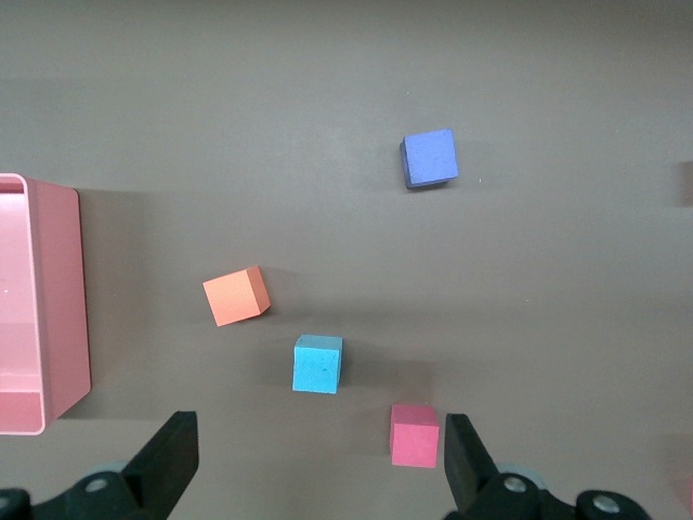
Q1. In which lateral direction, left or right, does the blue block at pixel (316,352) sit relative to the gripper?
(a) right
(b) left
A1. (b)

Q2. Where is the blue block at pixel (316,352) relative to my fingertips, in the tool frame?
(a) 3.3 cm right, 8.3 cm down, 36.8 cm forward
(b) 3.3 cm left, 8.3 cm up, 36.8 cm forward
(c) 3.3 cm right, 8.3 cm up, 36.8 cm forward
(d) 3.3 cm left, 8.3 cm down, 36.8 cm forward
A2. (d)

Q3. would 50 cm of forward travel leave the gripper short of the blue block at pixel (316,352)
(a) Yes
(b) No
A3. (b)

